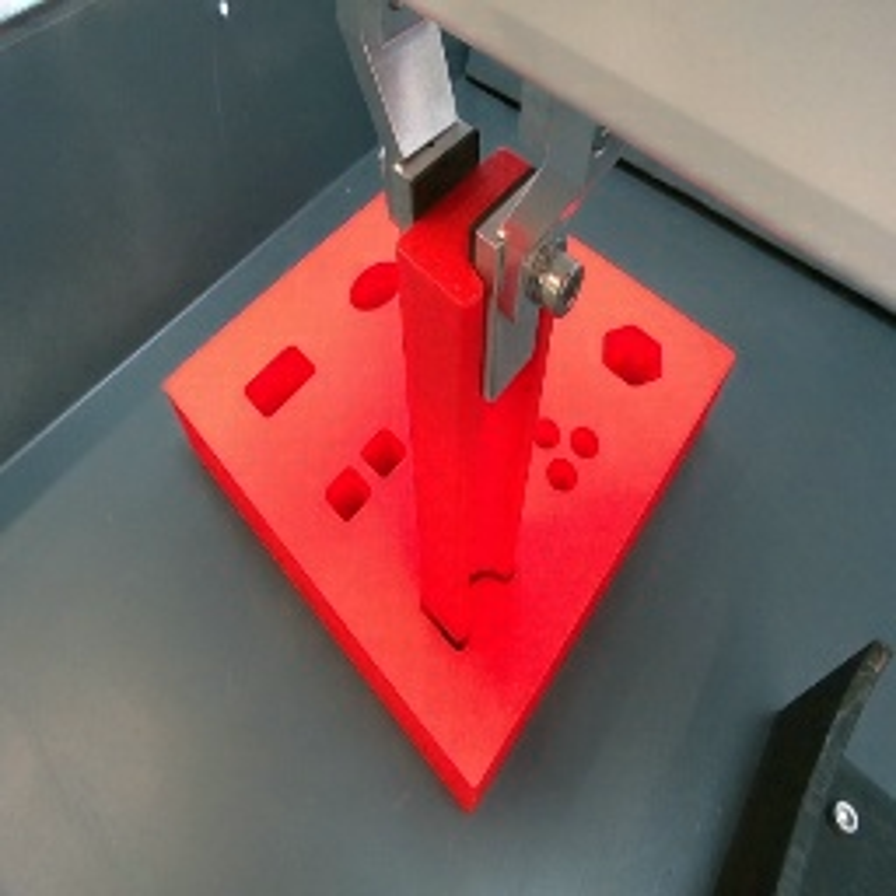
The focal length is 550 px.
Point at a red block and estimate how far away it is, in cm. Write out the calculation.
Location: (295, 407)
Endpoints: (313, 254), (604, 586)
Size in the image = sqrt((604 - 313)^2 + (586 - 254)^2) = 441 px
Actual size ≈ 22.5 cm
Distance from the camera = focal length * actual size / size in the image = 550 * 22.5 / 441 = 28.1 cm
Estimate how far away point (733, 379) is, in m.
0.359
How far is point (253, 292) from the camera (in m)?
0.399
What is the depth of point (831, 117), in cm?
5.9
